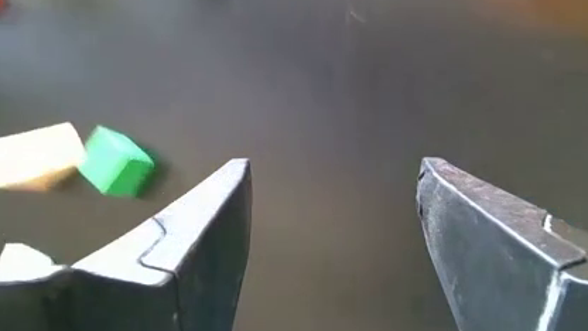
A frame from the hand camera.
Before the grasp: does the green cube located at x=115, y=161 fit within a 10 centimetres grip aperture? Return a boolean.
true
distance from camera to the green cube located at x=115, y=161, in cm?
29.7 centimetres
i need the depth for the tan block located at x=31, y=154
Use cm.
33.3 centimetres
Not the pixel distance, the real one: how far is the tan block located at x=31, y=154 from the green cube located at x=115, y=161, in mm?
83 millimetres
